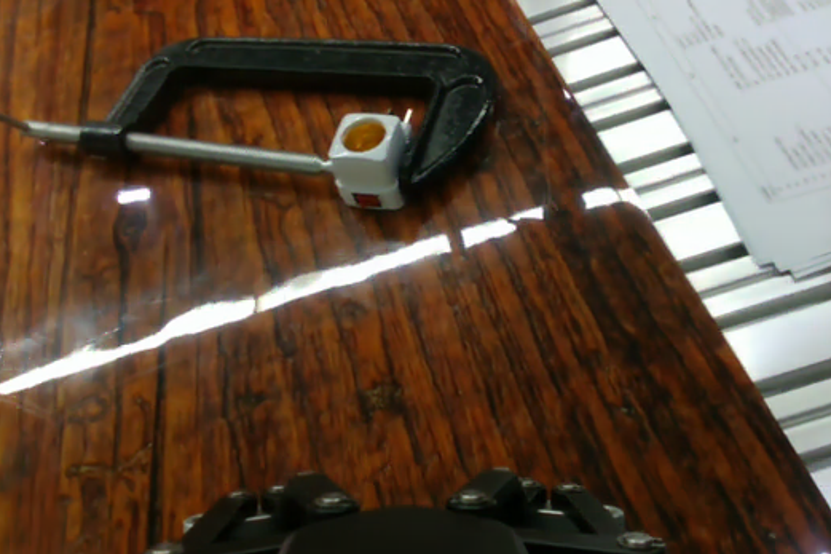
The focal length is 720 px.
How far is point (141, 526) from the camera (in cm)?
38.8
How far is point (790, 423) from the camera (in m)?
0.350
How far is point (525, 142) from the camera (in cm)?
47.9
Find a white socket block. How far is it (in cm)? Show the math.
Position in the image: (364, 170)
Opposite edges: (364, 208), (371, 114)
Span in pixels = √((371 - 364)² + (208 - 114)²) = 94 px
Real span ≈ 5.9 cm
Distance from the camera = focal length × real span / span in pixels = 720 × 5.9 / 94 = 45.2 cm
